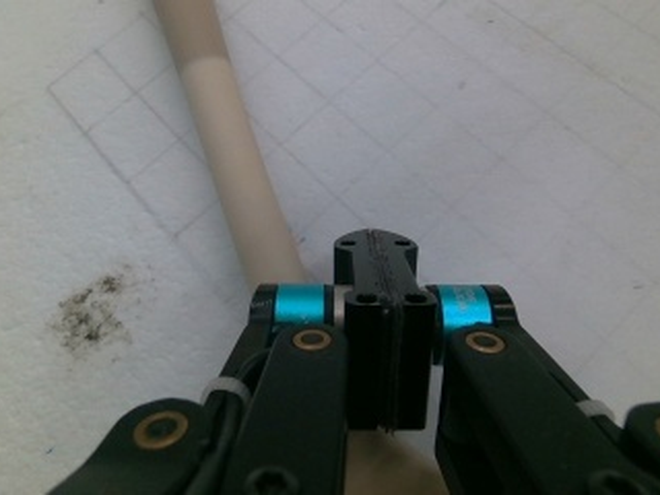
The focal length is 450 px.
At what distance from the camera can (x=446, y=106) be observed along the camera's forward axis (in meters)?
0.13

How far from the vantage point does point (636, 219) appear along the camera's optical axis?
0.376 feet

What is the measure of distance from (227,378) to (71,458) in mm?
73

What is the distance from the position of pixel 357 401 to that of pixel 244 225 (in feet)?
0.17

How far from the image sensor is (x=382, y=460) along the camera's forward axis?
8.7cm

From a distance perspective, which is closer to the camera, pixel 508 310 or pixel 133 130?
pixel 508 310

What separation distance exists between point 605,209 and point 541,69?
45mm

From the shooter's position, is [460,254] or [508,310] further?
[460,254]

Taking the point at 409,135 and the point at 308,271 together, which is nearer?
the point at 308,271

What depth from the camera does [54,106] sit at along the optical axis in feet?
0.47

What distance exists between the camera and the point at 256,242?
10.2 cm

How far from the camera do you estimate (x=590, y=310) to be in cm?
10.9

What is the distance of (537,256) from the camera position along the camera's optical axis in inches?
4.51

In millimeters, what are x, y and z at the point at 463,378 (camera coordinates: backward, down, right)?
(-64, 19, 19)

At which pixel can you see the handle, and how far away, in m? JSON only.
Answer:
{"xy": [234, 155], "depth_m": 0.124}

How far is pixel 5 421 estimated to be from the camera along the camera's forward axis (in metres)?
0.12

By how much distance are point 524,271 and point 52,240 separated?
0.13 meters

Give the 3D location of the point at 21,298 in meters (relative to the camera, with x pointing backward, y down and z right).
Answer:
(-0.124, 0.014, -0.086)
